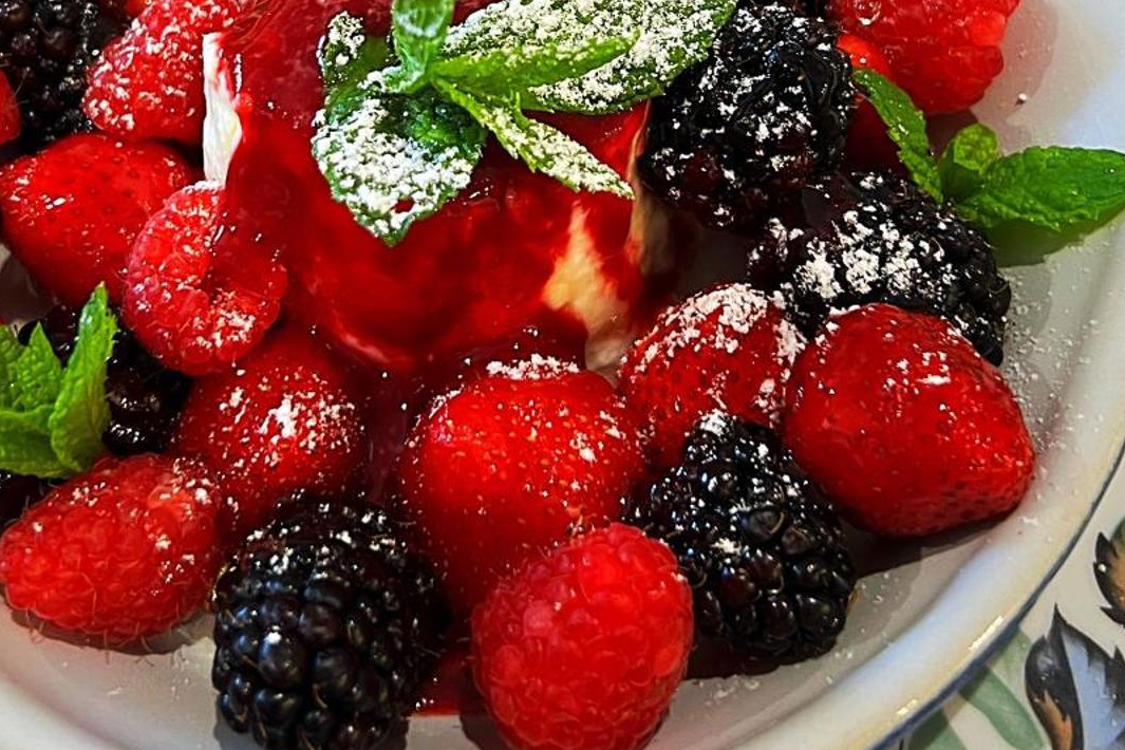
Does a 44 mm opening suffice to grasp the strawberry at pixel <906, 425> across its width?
Yes
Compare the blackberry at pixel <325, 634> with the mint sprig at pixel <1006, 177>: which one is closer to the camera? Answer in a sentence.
Between the mint sprig at pixel <1006, 177> and the blackberry at pixel <325, 634>, the nearer to the camera turns out to be the blackberry.
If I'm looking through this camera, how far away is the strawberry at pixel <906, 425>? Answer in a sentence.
Measured from the camera, the strawberry at pixel <906, 425> is 9 in away.
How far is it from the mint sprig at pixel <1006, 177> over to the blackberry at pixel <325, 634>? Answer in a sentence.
The Euclidean distance from the mint sprig at pixel <1006, 177> to the blackberry at pixel <325, 634> measures 4 in.
